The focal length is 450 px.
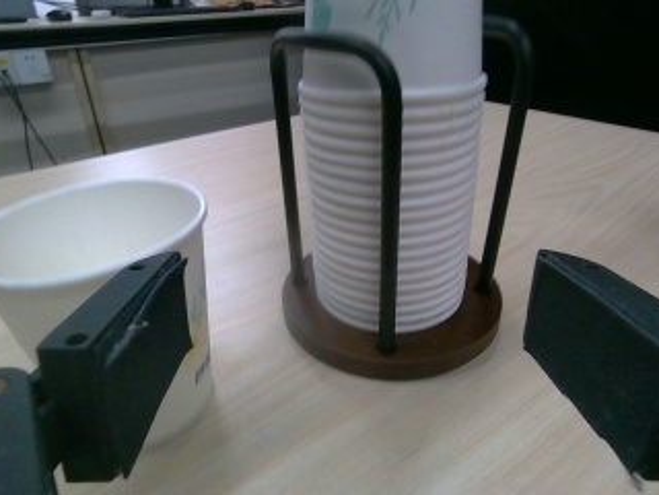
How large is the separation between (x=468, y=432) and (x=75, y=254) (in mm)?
164

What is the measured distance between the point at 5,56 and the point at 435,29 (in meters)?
1.479

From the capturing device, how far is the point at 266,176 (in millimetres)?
395

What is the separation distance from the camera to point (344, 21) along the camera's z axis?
0.143 metres

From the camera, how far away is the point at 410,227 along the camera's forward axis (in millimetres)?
170

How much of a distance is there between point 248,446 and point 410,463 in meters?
0.058

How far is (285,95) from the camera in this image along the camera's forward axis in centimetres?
18.6

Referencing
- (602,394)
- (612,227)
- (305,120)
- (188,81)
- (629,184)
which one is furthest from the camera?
(188,81)

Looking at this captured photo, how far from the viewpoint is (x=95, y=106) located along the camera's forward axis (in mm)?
1398

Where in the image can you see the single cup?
(87,271)

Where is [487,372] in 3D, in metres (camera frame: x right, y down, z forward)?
(0.067, 0.053, 0.191)

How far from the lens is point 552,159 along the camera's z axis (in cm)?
41.6

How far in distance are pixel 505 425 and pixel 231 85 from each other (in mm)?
1692

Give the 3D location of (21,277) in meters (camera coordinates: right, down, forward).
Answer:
(-0.107, 0.010, 0.150)

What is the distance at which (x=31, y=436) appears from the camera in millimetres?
52

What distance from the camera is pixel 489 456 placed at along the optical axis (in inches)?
6.18

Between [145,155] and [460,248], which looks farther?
[145,155]

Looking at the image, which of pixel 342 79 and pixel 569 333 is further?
pixel 342 79
